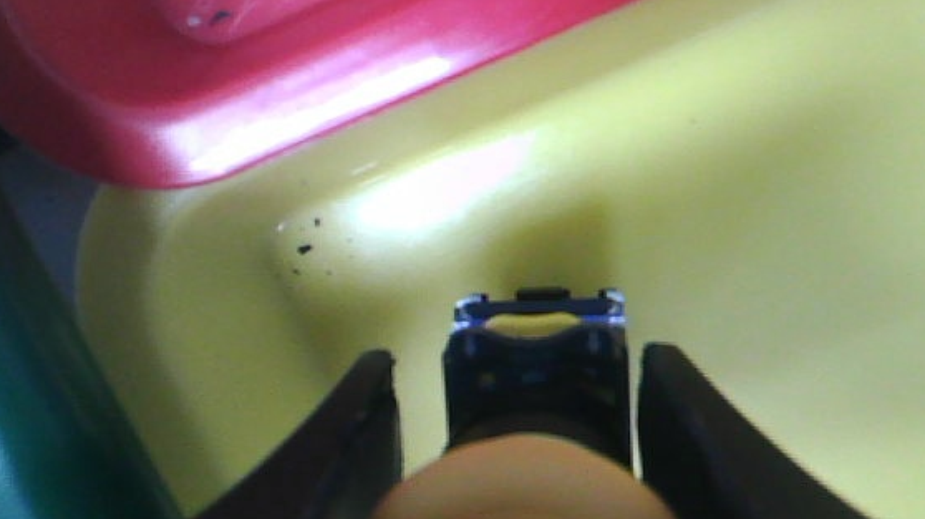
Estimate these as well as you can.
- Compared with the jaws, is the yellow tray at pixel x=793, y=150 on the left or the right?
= right
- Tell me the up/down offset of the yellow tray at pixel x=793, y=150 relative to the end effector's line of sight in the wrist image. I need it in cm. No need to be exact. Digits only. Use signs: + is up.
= 2
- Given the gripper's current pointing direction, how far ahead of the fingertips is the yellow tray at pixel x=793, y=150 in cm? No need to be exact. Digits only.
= 5
